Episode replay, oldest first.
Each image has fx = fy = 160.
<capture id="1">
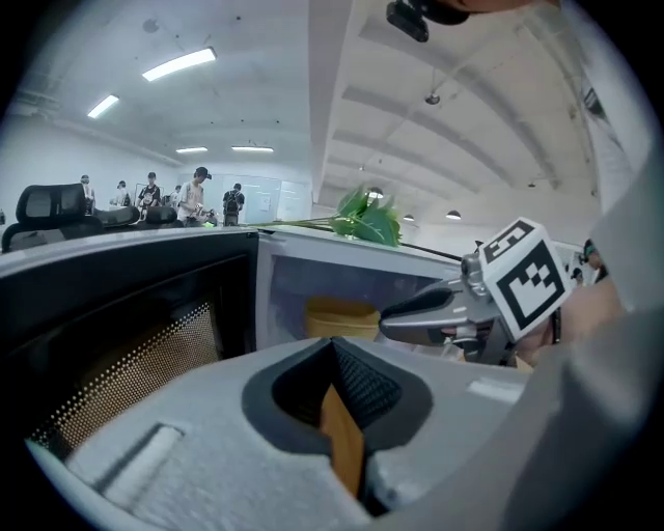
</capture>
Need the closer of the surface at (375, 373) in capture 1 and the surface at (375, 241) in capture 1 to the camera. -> the surface at (375, 373) in capture 1
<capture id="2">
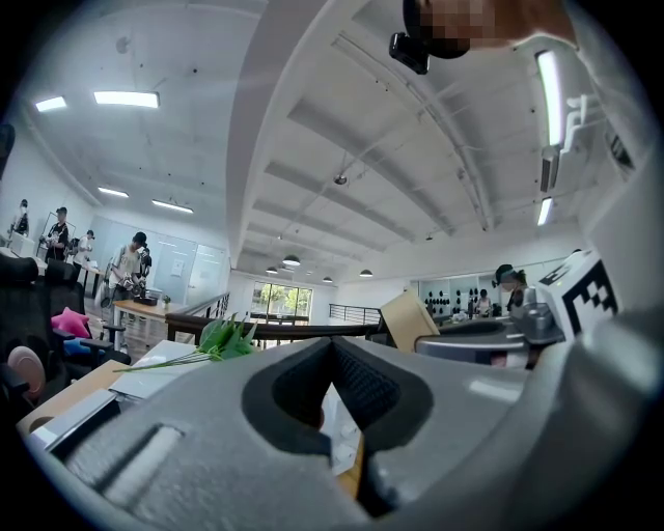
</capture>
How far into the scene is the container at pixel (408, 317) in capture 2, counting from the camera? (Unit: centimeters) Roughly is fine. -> 15 cm
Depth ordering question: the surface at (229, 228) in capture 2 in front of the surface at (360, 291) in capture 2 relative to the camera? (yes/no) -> yes
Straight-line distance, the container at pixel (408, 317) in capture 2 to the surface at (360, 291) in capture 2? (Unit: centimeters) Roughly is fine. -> 609 cm
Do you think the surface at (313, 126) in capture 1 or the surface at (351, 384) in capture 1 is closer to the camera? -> the surface at (351, 384) in capture 1
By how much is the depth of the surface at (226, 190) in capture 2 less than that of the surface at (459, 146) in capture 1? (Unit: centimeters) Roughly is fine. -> 115 cm
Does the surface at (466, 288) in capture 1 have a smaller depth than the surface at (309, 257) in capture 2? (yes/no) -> yes
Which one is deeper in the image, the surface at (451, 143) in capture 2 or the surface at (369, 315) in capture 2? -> the surface at (369, 315) in capture 2
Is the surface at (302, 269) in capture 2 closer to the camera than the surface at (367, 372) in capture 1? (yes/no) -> no
